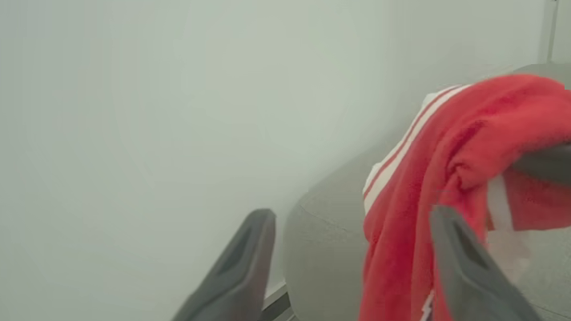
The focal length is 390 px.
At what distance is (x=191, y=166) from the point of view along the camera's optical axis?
2.269 ft

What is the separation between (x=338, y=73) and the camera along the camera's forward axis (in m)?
0.855

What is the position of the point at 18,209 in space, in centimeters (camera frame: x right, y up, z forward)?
(-33.1, -6.2, 54.7)

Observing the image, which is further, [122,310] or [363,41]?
[363,41]

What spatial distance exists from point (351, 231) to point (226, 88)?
32.7 cm

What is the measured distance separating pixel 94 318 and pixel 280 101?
477 mm

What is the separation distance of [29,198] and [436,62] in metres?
0.960

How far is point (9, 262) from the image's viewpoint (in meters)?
0.551

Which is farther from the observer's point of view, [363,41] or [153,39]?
[363,41]

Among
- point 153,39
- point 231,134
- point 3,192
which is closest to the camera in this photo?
point 3,192

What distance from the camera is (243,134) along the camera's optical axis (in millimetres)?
743

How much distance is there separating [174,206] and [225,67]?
0.802ft

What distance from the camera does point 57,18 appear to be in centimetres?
52.9

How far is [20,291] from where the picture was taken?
567 millimetres

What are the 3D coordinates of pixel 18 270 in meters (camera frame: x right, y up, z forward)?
(-0.345, -0.144, 0.560)

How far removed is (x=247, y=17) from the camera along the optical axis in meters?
0.691

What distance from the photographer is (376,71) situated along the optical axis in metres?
0.938

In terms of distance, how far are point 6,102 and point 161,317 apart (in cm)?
41.2

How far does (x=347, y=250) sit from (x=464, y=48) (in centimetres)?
82.8

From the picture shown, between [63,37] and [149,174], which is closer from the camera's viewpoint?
[63,37]

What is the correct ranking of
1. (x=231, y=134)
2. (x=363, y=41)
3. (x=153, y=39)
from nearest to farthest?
1. (x=153, y=39)
2. (x=231, y=134)
3. (x=363, y=41)

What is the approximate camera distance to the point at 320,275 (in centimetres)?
56.2

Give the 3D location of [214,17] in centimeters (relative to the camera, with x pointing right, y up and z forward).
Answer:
(-10.5, 22.3, 65.3)
